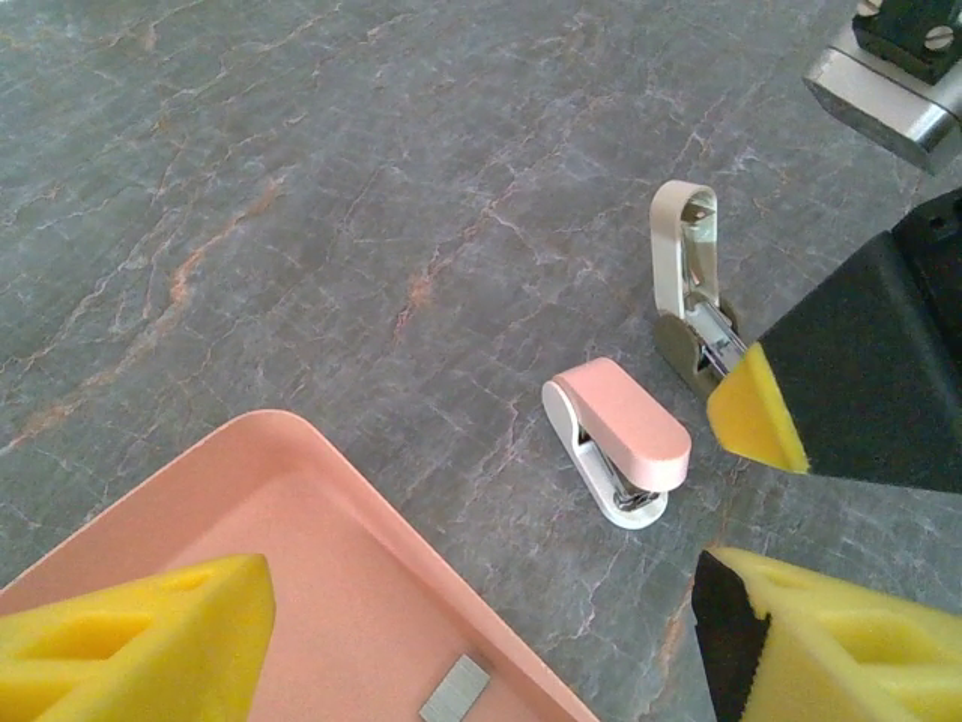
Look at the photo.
After a 11 cm push forward along its pointing axis, is the end effector still shy of the pink tray at (379, 617)? Answer in JSON.
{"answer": false}

which way to nudge the arm for the pink tray at (379, 617), left or right
Answer in JSON.
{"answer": "left"}

Compute the up-down displacement of the pink tray at (379, 617) from the gripper's pointing axis in the gripper's frame. Use cm. Answer in JSON. Count up as positive.
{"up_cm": -10.1}

